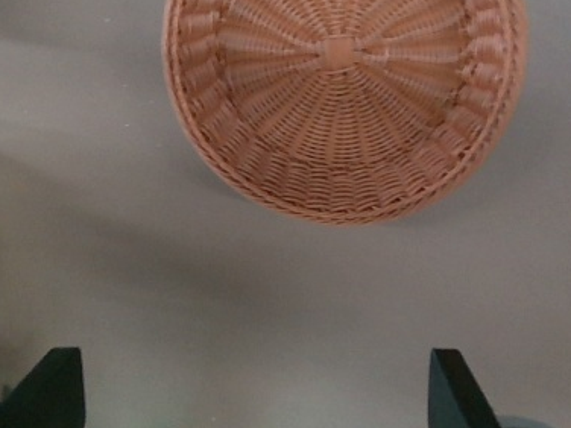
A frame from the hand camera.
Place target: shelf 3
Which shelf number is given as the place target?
Shelf 3
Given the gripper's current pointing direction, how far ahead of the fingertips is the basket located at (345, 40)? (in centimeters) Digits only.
37.0
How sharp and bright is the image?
Slightly soft and rather dim
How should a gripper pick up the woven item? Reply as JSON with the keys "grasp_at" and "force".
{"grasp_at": "rim", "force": "gentle"}
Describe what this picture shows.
A round, orange-brown woven basket sits empty on a plain grey surface, with two dark gripper fingertips at the bottom edge.
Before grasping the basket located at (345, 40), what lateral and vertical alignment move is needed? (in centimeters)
right: 5.0 and up: 10.4
